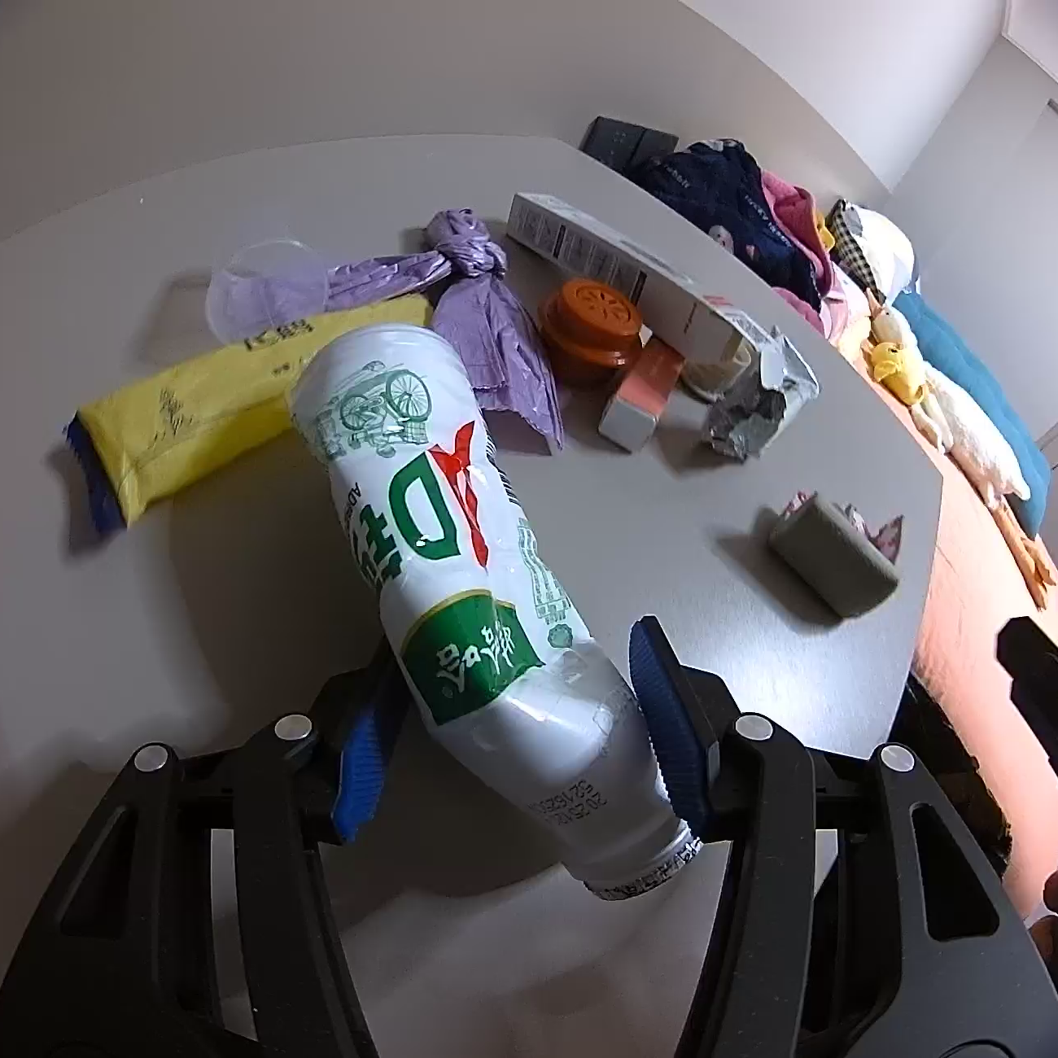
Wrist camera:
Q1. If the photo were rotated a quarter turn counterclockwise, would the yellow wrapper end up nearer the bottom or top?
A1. bottom

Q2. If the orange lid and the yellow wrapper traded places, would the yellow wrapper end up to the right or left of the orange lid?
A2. right

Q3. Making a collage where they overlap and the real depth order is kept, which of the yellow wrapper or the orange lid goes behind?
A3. the orange lid

